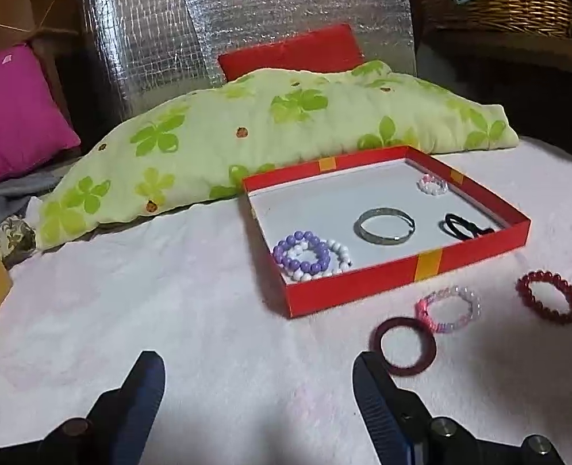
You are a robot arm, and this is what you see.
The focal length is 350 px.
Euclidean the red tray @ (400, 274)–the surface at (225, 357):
15.8 cm
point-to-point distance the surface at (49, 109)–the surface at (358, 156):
68.7 cm
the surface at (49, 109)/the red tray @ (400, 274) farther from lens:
the surface at (49, 109)
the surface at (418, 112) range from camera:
54.4 cm
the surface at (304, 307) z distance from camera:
27.9 cm
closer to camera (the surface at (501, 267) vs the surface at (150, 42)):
the surface at (501, 267)
